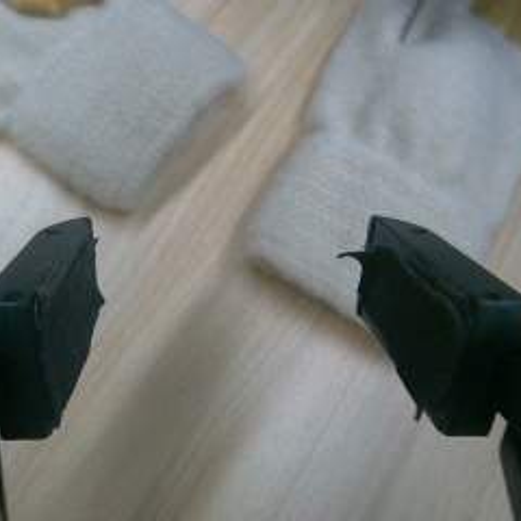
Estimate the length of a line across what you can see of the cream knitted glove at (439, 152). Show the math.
True size ≈ 8.2 cm
Opposite edges: (318, 93), (513, 188)
Size in the image = √((513 − 318)² + (188 − 93)²) = 217 px
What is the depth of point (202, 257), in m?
0.16
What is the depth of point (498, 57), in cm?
18.4
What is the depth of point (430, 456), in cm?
15.1
